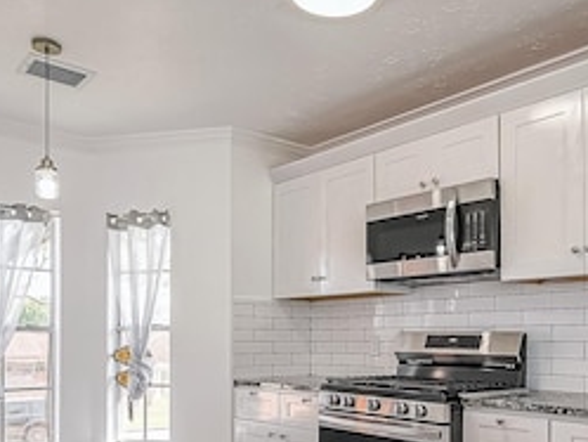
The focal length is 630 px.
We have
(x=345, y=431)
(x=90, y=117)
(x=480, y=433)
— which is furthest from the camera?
(x=90, y=117)

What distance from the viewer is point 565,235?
267 centimetres

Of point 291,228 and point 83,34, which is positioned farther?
point 291,228

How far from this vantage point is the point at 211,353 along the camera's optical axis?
3.94 meters

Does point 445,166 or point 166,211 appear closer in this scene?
point 445,166

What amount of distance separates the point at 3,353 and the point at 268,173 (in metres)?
1.99

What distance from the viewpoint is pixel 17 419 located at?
3864 millimetres

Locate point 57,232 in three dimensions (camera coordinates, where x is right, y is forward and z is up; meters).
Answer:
(-1.51, 4.18, -0.10)

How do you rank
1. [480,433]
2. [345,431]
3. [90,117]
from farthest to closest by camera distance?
[90,117]
[345,431]
[480,433]

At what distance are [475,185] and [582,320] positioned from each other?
82 cm

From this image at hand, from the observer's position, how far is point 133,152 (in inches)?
170

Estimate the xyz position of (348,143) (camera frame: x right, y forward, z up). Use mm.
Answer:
(335, 3842, 437)

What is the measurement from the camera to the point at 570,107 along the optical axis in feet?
8.97

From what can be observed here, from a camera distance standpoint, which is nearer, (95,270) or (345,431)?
(345,431)

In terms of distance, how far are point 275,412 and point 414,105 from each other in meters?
1.94

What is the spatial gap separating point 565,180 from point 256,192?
2066 millimetres

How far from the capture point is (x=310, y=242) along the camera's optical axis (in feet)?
12.9

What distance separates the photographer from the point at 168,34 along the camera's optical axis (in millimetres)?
2937

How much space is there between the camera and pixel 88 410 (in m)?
4.05

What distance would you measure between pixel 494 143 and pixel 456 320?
997 mm

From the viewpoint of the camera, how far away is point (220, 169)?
13.5ft

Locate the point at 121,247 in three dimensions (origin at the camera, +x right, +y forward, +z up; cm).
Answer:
(-113, 428, -20)

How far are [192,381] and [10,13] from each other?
88.1 inches
